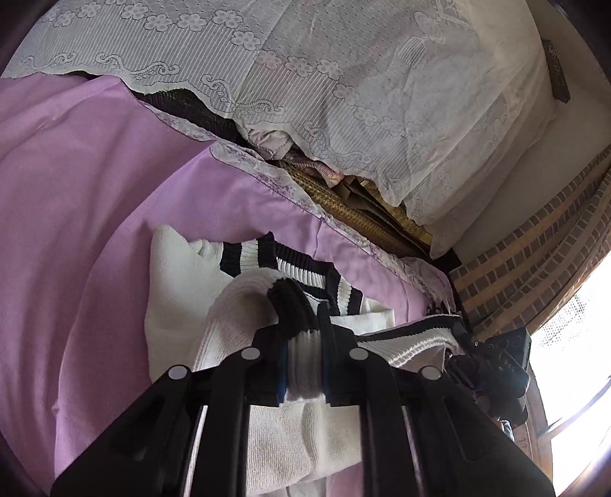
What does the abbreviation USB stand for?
Universal Serial Bus
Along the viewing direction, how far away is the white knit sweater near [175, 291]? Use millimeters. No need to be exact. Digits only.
167
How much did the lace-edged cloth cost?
Can't tell from the photo.
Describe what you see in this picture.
A black gripper holds part of a white knit garment with black-striped trim on a purple sheet, with a white patterned cloth draped over a pile behind it and a bright window at the right.
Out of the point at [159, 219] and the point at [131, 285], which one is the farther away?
point at [159, 219]
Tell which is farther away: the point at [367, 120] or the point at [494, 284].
point at [494, 284]
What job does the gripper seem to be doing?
Handling clothing, possibly folding it
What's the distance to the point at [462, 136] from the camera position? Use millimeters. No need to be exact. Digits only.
436
